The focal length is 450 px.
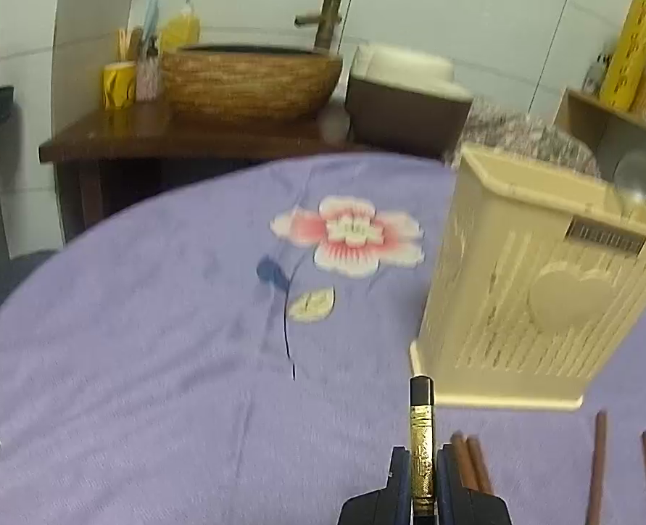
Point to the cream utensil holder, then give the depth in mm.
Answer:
[539,295], 223 mm

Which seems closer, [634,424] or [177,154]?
[634,424]

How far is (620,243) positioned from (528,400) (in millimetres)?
134

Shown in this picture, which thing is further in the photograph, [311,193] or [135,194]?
[135,194]

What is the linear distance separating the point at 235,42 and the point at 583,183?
1064 mm

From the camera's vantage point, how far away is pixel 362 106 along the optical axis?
756mm

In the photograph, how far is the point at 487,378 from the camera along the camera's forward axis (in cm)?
26.4

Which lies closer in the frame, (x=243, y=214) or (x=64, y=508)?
(x=64, y=508)

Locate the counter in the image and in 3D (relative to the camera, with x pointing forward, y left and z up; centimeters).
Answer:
(133, 368), at (27.3, 12.9, -6.3)

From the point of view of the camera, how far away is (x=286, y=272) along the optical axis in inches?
15.11

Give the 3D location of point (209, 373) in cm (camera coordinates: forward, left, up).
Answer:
(27.7, 7.5, -6.8)

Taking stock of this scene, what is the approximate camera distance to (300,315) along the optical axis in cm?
33.7

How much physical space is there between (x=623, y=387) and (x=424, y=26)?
1.083m

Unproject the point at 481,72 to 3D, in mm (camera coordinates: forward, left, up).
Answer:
(1144, -417, 565)

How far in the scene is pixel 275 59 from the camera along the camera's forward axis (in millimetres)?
731

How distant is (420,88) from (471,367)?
571 mm

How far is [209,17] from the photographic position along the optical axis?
1.029 metres

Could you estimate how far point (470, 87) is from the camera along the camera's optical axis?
46.09 inches

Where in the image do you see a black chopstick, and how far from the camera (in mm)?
(421, 433), 114 mm

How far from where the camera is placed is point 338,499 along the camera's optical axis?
20.9 centimetres
